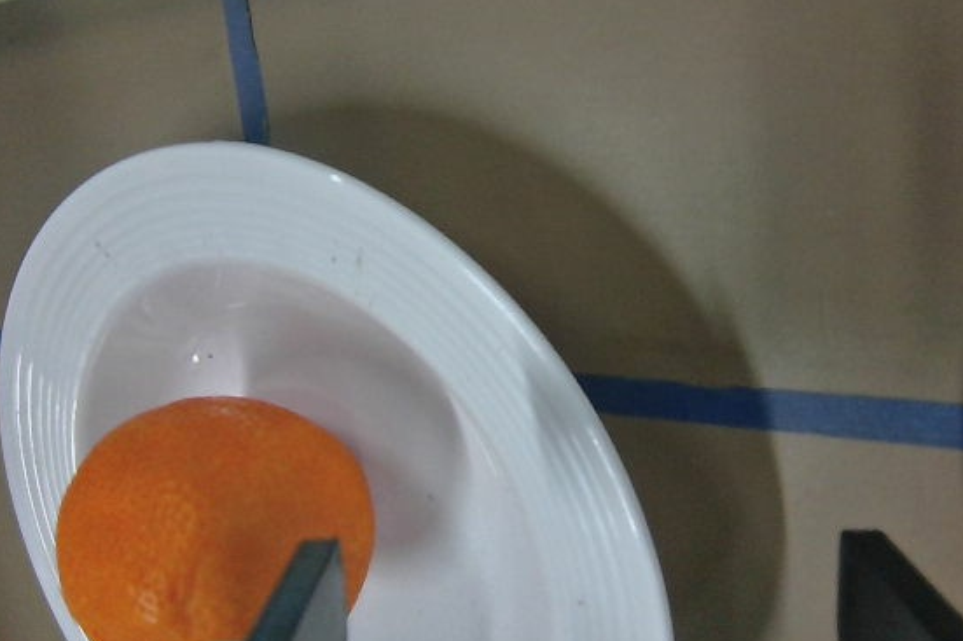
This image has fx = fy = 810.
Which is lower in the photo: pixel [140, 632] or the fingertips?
In the photo, pixel [140, 632] appears lower than the fingertips.
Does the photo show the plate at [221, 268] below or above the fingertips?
The plate at [221, 268] appears above the fingertips in the photo.
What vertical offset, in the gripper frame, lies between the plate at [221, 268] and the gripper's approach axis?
5.0 centimeters up in the wrist view.
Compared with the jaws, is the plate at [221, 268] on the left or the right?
Hmm, left.
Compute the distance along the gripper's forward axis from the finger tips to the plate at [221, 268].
5.5 centimeters more.
